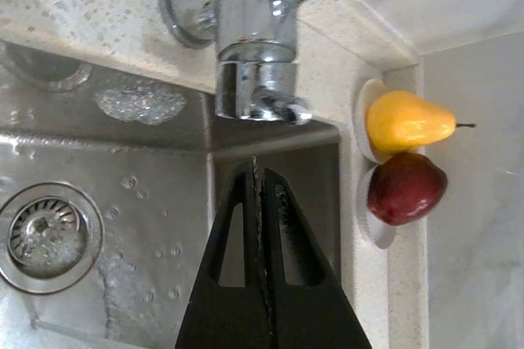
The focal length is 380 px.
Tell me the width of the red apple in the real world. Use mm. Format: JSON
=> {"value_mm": 79}
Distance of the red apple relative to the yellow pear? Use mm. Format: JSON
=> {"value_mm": 81}
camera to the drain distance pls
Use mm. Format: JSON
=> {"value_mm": 414}
